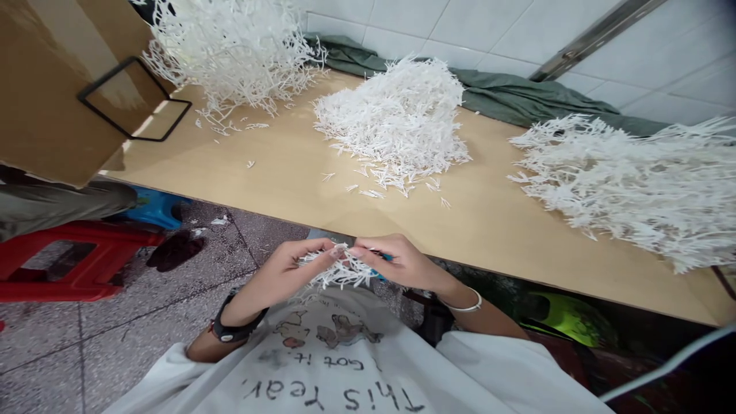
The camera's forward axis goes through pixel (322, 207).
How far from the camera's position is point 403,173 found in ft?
1.12

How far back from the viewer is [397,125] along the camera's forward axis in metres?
0.30

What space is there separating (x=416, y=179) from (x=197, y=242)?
1.08 meters

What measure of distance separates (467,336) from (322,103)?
0.58 metres

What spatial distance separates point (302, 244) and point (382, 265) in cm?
8.6

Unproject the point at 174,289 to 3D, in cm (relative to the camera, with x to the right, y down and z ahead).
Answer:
(-70.0, 51.5, 85.4)

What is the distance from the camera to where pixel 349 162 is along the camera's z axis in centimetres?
34.2

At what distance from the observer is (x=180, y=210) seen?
1.08m

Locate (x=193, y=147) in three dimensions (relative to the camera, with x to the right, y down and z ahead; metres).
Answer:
(-0.227, -0.139, 0.318)

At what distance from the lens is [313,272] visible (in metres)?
0.17

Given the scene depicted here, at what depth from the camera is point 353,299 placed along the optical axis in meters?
0.36

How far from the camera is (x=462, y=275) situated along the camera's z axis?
41.24 inches

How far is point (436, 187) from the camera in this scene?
341mm

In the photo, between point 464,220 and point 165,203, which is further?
point 165,203

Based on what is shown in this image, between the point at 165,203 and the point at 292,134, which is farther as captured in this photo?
the point at 165,203

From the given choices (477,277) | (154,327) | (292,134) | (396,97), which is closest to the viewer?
(396,97)

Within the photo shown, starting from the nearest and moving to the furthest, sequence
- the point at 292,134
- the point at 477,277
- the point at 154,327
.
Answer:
1. the point at 292,134
2. the point at 154,327
3. the point at 477,277

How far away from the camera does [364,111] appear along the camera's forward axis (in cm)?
32.0

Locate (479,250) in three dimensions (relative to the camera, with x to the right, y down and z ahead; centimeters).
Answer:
(25.8, 9.4, 29.6)

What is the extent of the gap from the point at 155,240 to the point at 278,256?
1.10 m

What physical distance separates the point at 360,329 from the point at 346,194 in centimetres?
26.8

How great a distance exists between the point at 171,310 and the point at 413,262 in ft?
3.68

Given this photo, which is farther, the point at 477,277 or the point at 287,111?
the point at 477,277
